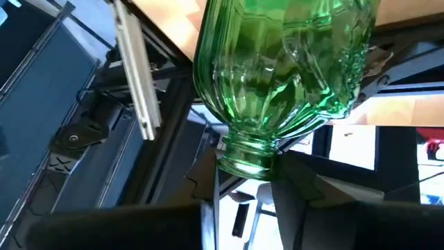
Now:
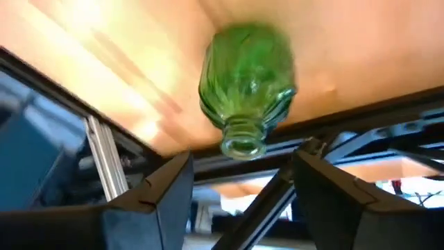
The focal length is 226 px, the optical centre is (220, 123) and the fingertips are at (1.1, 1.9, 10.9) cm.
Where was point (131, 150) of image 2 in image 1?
[160, 50]
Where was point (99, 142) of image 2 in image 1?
[127, 35]
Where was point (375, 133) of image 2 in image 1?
out of view
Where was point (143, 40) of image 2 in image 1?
out of view
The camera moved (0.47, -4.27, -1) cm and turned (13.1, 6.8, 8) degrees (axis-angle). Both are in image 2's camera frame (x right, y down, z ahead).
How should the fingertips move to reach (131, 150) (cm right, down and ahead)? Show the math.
Same point in image 1: (160, 50)
Lens distortion: small
Corrected for the turn = (160, 50) rotated by (-13.1, -6.8, -8) degrees = (127, 113)
Parallax in y = 113 - 150 = -37 px
Pixels from centre = 113 - 123 = -10 px
Depth = (focal length * move down - pixels from centre * move ahead) / parallax = (226 * (-4.27) - (-10) * (-1)) / (-37) = (-965.02 - 10) / (-37) = -975.02 / (-37) = 26.4 cm
Right of the camera = (x - centre x) * depth / focal length = (131 - 220) * 26.4 / 226 = -10.4 cm
Down from the camera = (y - centre y) * depth / focal length = (150 - 123) * 26.4 / 226 = 3.2 cm
Offset = (right, down, depth) - fingertips = (-10.4, 3.2, 26.4) - (1.1, 1.9, 10.9) = (-11.5, 1.3, 15.5) cm
Between the fingers? no
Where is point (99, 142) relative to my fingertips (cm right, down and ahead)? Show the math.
Same point in image 1: (127, 35)
Lens distortion: small
Corrected for the turn = (127, 35) rotated by (-13.1, -6.8, -8) degrees = (92, 102)
Parallax in y = 102 - 142 = -40 px
Pixels from centre = 102 - 123 = -21 px
Depth = (focal length * move down - pixels from centre * move ahead) / parallax = (226 * (-4.27) - (-21) * (-1)) / (-40) = (-965.02 - 21) / (-40) = -986.02 / (-40) = 24.7 cm
Right of the camera = (x - centre x) * depth / focal length = (99 - 220) * 24.7 / 226 = -13.2 cm
Down from the camera = (y - centre y) * depth / focal length = (142 - 123) * 24.7 / 226 = 2.1 cm
Offset = (right, down, depth) - fingertips = (-13.2, 2.1, 24.7) - (1.1, 1.9, 10.9) = (-14.3, 0.2, 13.8) cm
Between the fingers? no
